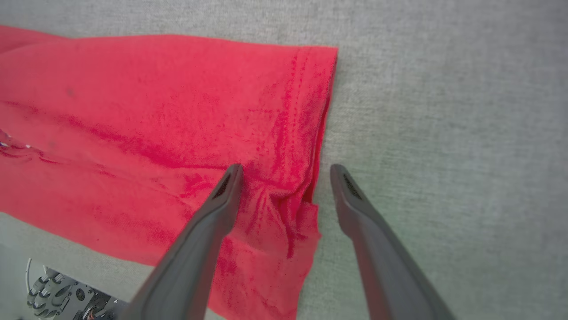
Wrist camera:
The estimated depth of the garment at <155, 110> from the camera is 13 cm.
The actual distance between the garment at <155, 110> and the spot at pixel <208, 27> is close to 6 cm.
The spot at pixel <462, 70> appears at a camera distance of 10 cm.
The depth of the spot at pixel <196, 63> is 12 cm.
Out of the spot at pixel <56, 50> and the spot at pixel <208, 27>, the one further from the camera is the spot at pixel <56, 50>.
